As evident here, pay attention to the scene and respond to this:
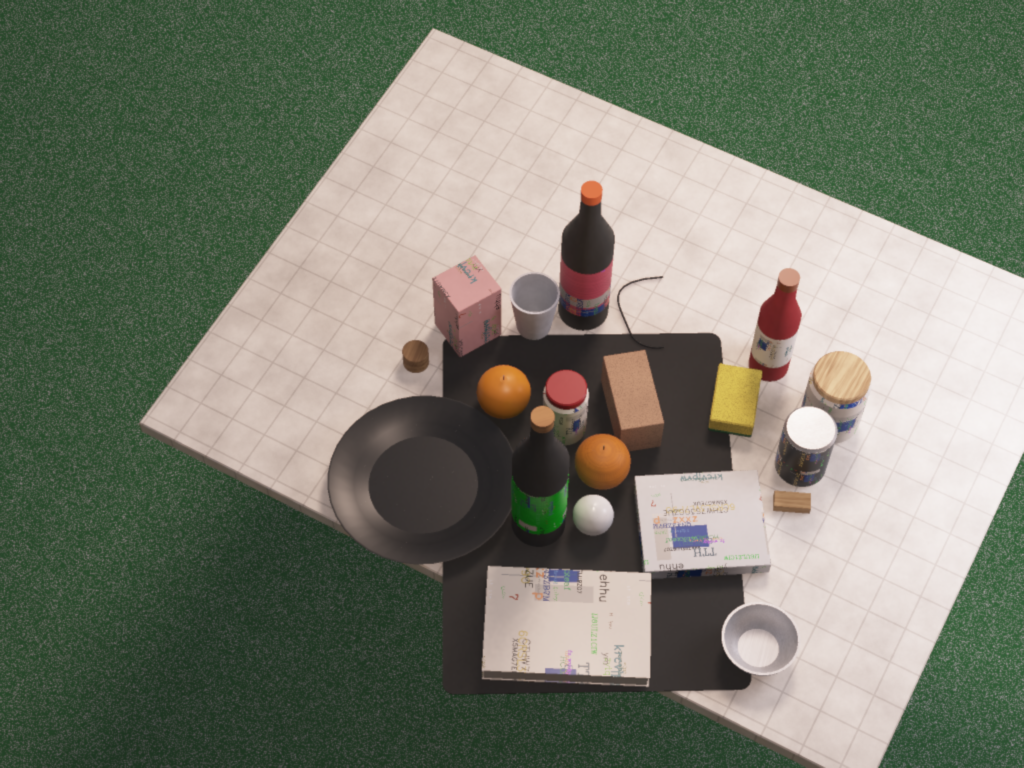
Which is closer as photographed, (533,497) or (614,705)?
(533,497)

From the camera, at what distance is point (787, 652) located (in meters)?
2.501

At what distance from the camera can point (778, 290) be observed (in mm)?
2569

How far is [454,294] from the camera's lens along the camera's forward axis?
2.660 m

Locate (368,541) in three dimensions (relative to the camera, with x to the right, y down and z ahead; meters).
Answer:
(-0.199, 0.218, 2.576)

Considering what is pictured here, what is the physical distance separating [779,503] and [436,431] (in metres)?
0.499

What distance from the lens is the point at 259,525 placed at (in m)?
3.447

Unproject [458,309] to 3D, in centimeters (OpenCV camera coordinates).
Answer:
(-7.6, -10.6, 264.7)

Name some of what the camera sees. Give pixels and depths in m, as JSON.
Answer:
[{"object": "box", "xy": [467, 305], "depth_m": 2.651}, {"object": "cylinder", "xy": [415, 356], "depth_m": 2.717}]

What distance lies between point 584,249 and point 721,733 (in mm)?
1054

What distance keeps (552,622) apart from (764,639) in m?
0.289

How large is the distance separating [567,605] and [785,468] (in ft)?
1.225

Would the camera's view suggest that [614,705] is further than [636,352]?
Yes

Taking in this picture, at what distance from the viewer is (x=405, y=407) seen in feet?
8.813

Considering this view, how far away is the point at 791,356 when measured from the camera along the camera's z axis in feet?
8.884

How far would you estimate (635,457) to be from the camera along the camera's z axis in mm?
2668

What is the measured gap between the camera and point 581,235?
102.33 inches

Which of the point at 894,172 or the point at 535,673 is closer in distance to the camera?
the point at 535,673
